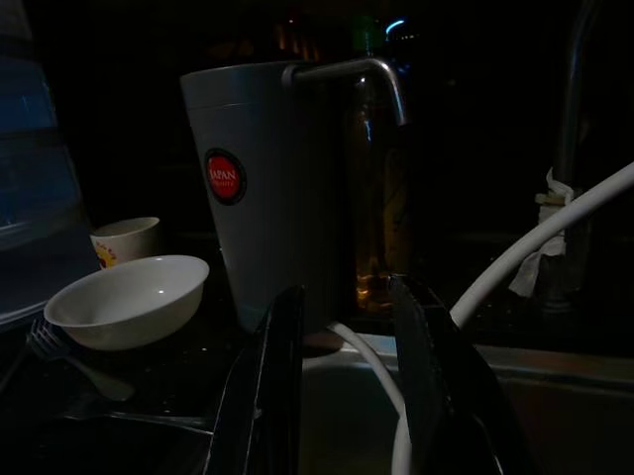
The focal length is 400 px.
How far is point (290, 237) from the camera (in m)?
0.34
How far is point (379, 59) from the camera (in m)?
0.24
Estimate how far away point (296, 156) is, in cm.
32.4
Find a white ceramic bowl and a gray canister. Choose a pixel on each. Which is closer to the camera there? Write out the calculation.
White ceramic bowl: at (126, 306), depth ≈ 44.5 cm
Gray canister: at (269, 152), depth ≈ 31.8 cm
Depths: 31.8 < 44.5
Answer: gray canister
